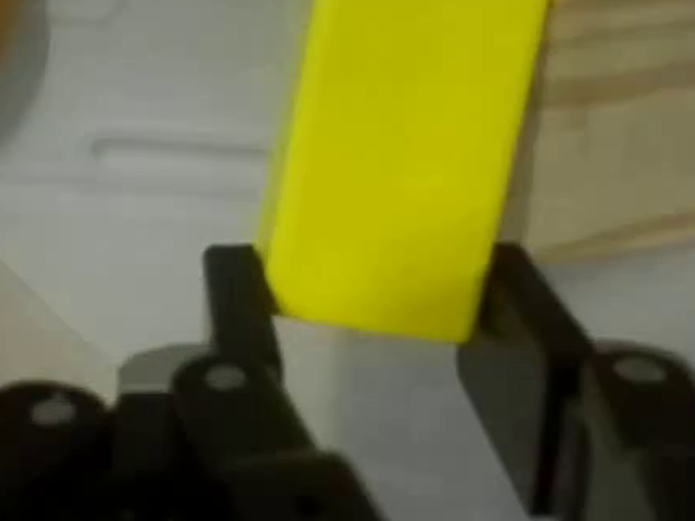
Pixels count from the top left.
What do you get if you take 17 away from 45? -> 28
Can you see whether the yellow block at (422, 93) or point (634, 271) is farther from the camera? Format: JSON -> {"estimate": "point (634, 271)"}
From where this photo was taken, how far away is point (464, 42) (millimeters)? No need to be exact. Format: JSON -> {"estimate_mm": 153}
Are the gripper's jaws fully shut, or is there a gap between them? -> There's a gap between them
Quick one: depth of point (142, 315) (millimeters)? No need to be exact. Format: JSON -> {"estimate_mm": 240}
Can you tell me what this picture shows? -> A dark robot gripper has its two fingers on either side of a bright yellow block-like object, above a pale surface with a wooden-looking piece at the upper right.
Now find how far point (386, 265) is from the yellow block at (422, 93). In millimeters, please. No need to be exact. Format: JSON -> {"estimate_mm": 23}
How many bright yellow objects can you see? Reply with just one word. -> One
